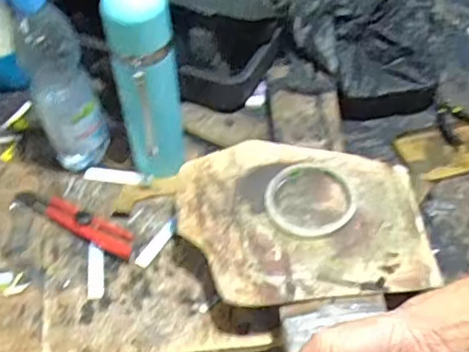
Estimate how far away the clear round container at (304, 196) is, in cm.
60.4
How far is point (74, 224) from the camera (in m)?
0.674
